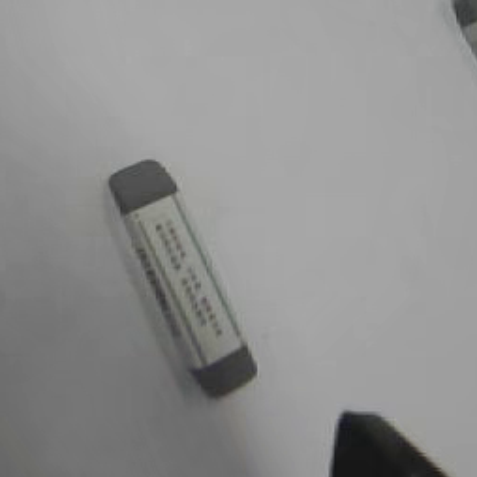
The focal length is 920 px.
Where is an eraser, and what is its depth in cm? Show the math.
Location: (169, 248)
Endpoints: (131, 165), (232, 390)
Span in pixels = √((232 − 131)² + (390 − 165)²) = 247 px
Actual span ≈ 6.7 cm
Distance = focal length × actual span ÷ span in pixels = 920 × 6.7 ÷ 247 = 25.0 cm
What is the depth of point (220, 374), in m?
0.247
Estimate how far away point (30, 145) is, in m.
0.249
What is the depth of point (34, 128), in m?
0.250
